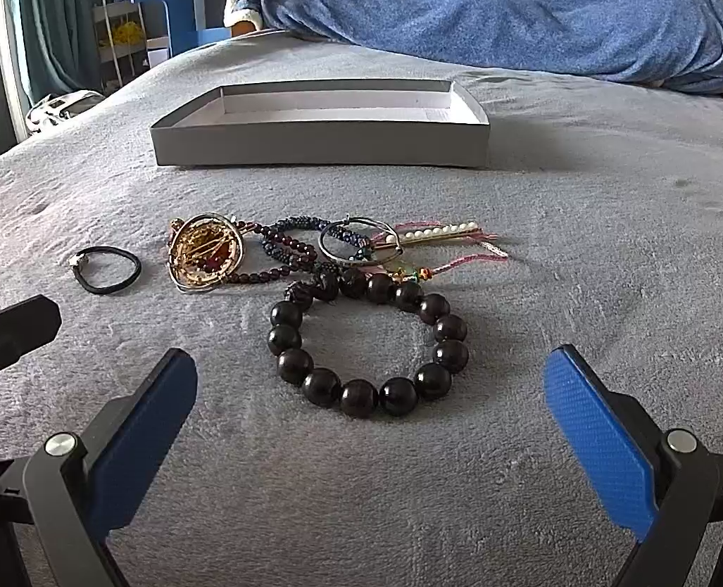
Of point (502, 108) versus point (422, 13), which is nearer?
point (502, 108)

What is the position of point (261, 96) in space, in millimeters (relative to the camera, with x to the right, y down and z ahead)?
(-123, -236, 478)

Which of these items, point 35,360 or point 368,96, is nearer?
point 35,360

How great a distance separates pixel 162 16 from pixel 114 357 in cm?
229.4

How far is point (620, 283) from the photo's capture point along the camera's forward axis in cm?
21.3

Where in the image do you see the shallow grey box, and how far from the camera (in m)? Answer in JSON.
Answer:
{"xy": [323, 124], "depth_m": 0.317}

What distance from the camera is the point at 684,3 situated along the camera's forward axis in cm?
61.1

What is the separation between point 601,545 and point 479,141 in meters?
0.296

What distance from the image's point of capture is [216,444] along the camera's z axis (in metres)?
0.144

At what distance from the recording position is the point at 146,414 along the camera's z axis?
0.084 meters

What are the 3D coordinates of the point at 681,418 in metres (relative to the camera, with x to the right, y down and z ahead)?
(0.130, 0.057, 0.138)

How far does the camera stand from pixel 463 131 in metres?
0.316

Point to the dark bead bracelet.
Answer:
(369, 344)

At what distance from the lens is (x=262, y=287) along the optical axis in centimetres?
22.0

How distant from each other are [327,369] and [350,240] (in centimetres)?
10.6

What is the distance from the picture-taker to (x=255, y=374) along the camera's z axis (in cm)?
17.3

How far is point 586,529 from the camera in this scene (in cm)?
11.1

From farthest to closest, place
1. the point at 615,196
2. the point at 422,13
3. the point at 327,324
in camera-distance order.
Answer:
the point at 422,13
the point at 615,196
the point at 327,324

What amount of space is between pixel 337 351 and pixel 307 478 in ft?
0.204
